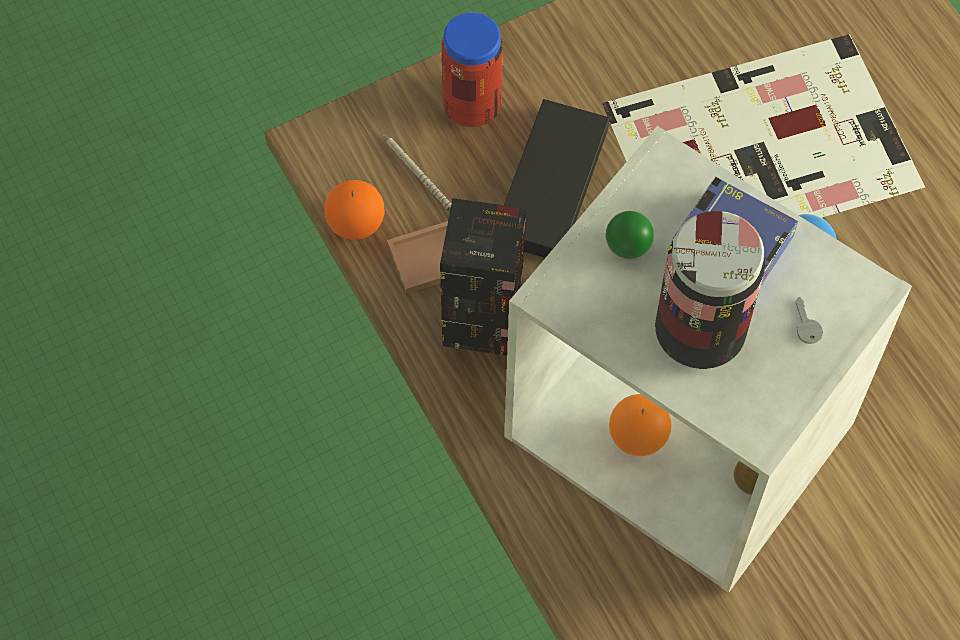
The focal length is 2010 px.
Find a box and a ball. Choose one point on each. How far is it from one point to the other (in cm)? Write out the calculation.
Box: at (556, 172), depth ≈ 215.6 cm
Ball: at (629, 234), depth ≈ 175.9 cm
Gap across the image ≈ 9.7 cm
Depth gap = 215.6 − 175.9 = 39.7 cm
Distance = √(gap across the image² + depth gap²) = √(9.7² + 39.7²) = 40.9 cm
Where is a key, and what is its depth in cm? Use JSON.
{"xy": [807, 326], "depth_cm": 176.1}
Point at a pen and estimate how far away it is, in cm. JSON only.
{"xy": [418, 172], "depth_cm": 217.6}
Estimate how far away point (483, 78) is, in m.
2.123
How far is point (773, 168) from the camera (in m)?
2.189
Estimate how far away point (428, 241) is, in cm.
214.4
